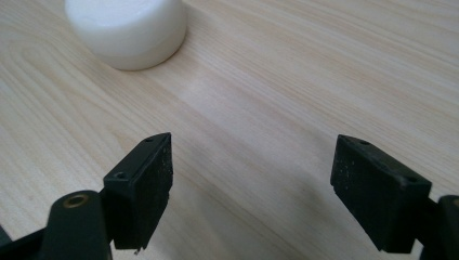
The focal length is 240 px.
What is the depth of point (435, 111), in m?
0.13
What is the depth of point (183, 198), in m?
0.12
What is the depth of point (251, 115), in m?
0.13
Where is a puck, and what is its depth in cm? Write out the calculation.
Pixel: (127, 29)
Edges: (77, 35), (184, 35)
Size in pixels = 184 - 77 = 107 px
Actual size ~ 5.9 cm
Depth = focal length * actual size / size in pixels = 240 * 5.9 / 107 = 13.2 cm
